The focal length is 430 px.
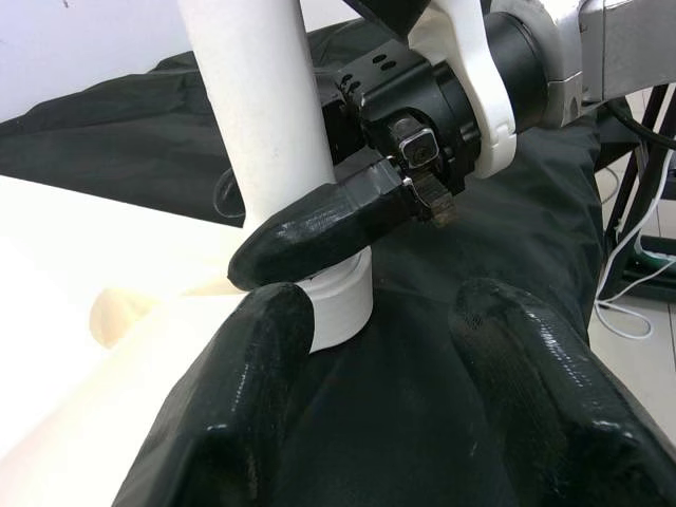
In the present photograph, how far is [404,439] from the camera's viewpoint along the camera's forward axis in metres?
0.17

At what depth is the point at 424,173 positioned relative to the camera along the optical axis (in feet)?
0.49

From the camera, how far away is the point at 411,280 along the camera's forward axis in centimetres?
23.9

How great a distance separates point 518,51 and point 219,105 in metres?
0.11

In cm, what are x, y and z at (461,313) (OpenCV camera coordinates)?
(2.6, 1.3, 9.4)

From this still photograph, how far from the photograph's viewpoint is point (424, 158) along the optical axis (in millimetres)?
147

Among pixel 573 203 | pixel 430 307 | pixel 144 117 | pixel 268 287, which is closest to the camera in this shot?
pixel 268 287

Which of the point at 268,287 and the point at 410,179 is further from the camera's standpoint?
the point at 410,179

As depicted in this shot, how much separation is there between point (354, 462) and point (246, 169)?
0.12 meters

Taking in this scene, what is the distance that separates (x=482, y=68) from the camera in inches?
5.73

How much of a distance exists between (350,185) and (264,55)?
0.170ft

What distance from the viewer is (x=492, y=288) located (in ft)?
0.28

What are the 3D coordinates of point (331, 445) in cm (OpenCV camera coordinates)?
(-0.4, 7.9, 17.7)

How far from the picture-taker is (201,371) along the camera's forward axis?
66mm

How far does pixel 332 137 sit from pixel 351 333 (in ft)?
0.30

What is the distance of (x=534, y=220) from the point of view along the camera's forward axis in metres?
0.28

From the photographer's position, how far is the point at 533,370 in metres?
0.07

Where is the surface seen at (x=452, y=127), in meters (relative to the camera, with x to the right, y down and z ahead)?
(0.039, -0.044, 0.151)

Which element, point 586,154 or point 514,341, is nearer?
point 514,341

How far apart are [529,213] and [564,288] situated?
0.07 m

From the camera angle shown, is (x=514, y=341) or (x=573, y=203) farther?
(x=573, y=203)

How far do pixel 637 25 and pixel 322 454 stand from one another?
0.20 meters

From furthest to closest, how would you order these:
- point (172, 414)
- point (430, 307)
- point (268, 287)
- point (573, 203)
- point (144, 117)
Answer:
point (144, 117)
point (573, 203)
point (430, 307)
point (268, 287)
point (172, 414)
